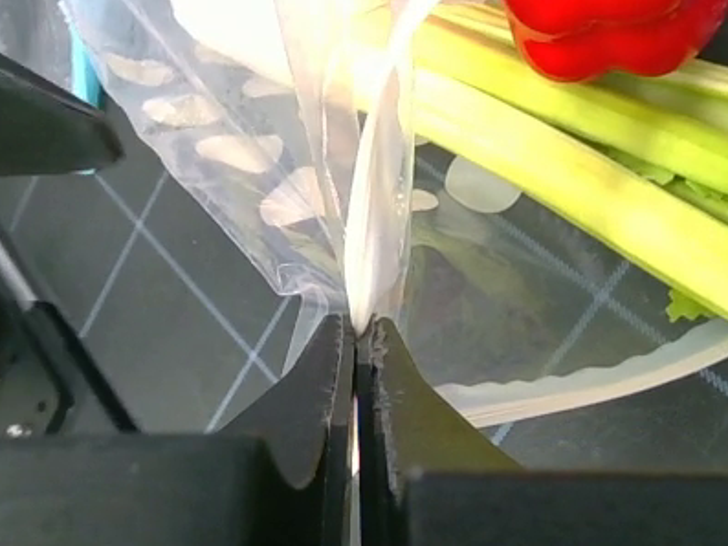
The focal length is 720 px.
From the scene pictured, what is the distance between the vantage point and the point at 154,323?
0.35 m

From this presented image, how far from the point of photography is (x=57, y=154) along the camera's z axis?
0.518 ft

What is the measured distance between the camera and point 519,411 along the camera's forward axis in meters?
0.23

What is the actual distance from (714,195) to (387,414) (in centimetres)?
13.7

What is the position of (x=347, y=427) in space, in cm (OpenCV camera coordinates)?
(-0.2, 1.9, 9.0)

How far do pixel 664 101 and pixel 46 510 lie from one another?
0.656 ft

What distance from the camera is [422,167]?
260 millimetres

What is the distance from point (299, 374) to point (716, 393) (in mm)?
142

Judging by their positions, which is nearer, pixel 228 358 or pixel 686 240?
pixel 686 240

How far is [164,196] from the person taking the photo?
352 millimetres

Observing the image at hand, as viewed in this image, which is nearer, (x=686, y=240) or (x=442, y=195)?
(x=686, y=240)

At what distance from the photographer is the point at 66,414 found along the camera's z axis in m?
0.38

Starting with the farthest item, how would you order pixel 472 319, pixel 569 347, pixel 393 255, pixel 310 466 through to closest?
pixel 472 319, pixel 569 347, pixel 393 255, pixel 310 466

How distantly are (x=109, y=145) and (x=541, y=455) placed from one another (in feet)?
0.52

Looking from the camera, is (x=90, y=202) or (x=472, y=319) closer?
(x=472, y=319)

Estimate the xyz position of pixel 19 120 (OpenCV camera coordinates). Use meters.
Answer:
(-0.073, -0.033, 0.152)

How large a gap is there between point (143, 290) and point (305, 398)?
0.28m

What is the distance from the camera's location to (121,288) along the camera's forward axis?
366 millimetres

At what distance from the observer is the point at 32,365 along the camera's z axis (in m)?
0.39

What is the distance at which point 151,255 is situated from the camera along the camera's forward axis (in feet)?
1.16

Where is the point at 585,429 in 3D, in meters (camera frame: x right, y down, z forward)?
(0.067, 0.048, 0.219)

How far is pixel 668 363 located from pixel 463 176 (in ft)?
0.30

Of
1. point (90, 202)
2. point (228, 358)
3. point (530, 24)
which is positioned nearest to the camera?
point (530, 24)
